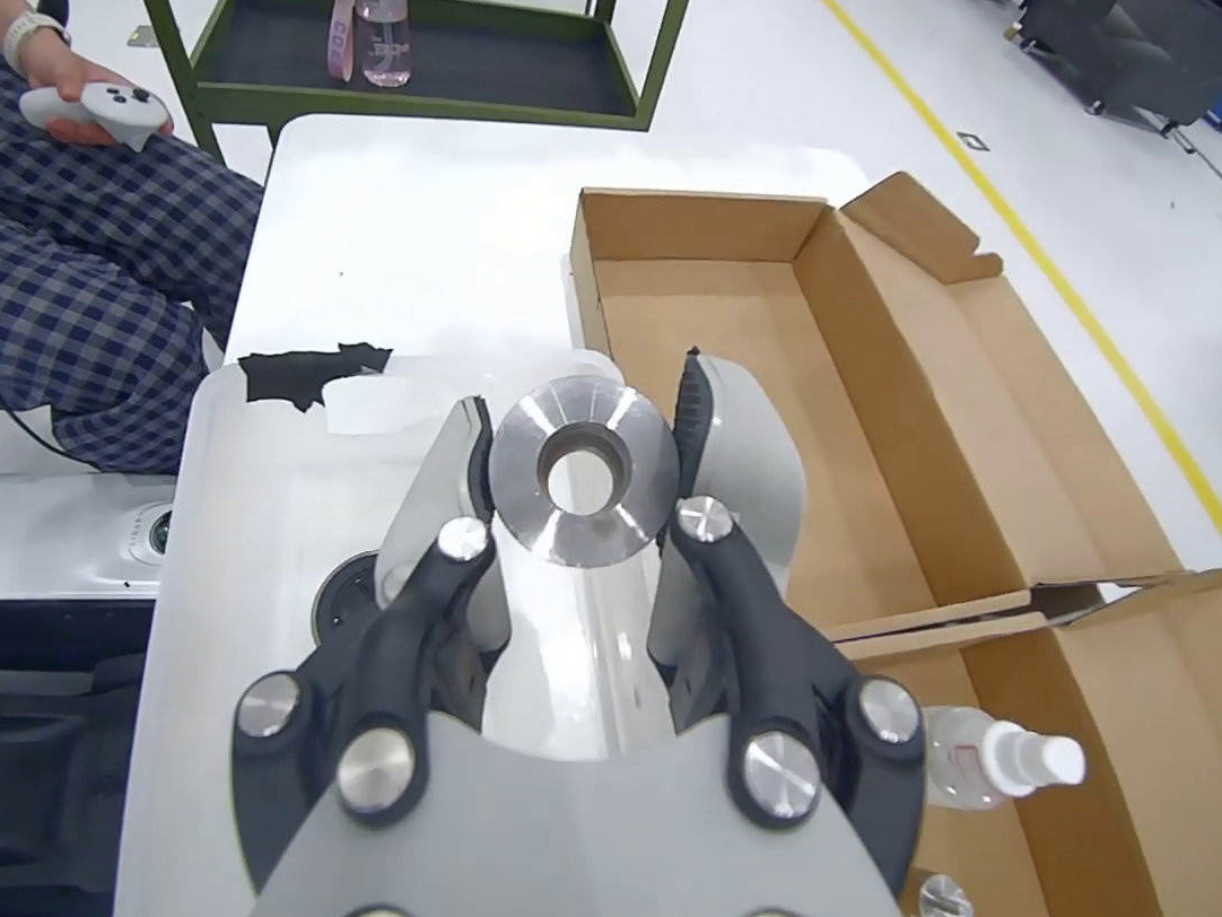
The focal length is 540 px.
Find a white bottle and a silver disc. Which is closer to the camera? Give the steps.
White bottle: at (979, 759), depth: about 19.4 cm
Silver disc: at (599, 416), depth: about 11.3 cm
Compare the depths: 11.3 < 19.4
Closer to the camera: silver disc
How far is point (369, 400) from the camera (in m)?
0.28
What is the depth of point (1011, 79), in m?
2.73
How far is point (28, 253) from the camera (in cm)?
43.3
